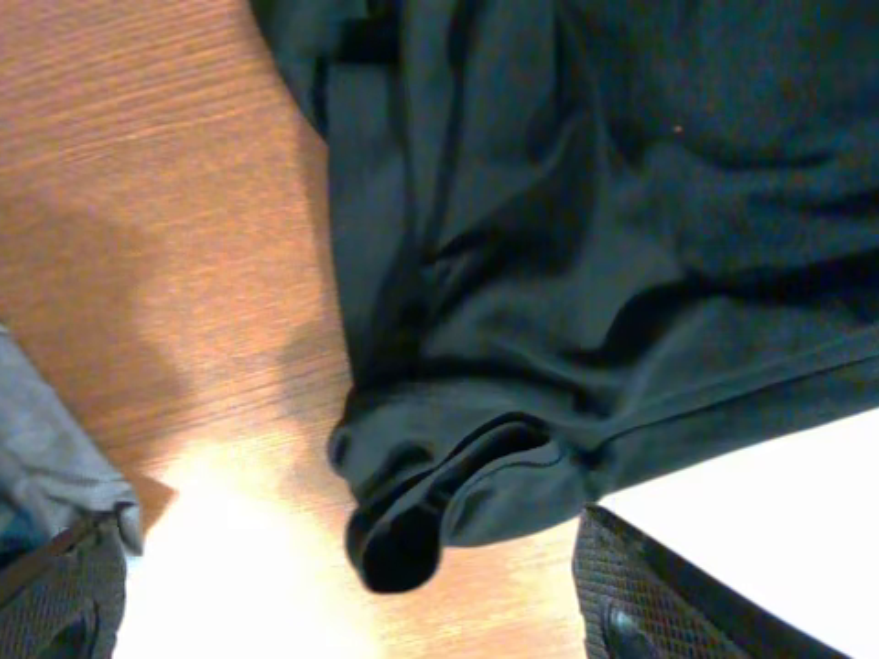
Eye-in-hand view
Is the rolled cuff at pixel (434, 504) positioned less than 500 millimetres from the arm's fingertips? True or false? true
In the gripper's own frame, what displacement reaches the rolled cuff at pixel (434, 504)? right 45 millimetres, down 158 millimetres, forward 181 millimetres
